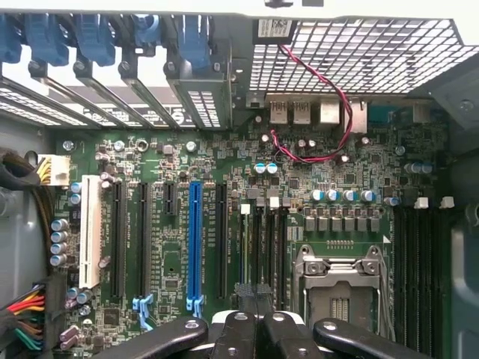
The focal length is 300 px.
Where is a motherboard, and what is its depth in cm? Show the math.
Location: (205, 213)
Endpoints: (65, 242), (393, 220)
Span in pixels = sqrt((393 - 65)^2 + (242 - 220)^2) = 329 px
True span ≈ 26.7 cm
Depth = focal length * true span / span in pixels = 300 * 26.7 / 329 = 24.3 cm
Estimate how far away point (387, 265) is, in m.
0.238
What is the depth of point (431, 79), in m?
0.180
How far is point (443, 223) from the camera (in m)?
0.237
